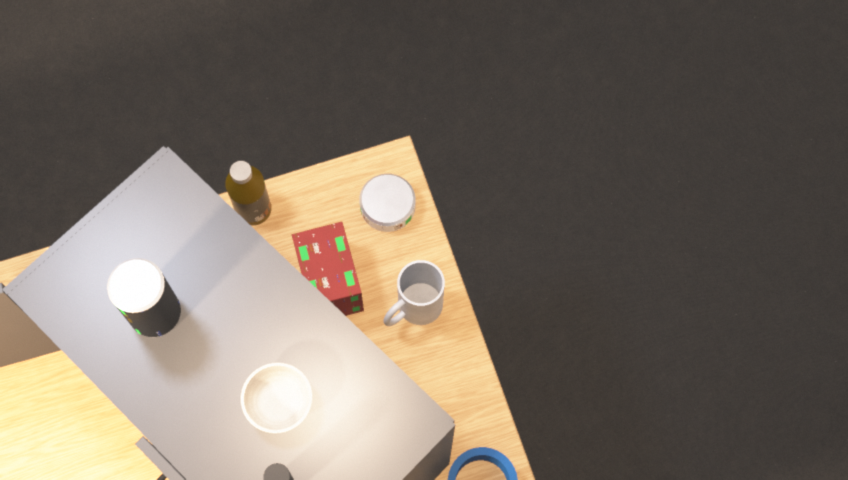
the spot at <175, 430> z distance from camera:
1.57 metres
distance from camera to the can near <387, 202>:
1.95 metres
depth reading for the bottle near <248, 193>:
1.87 metres
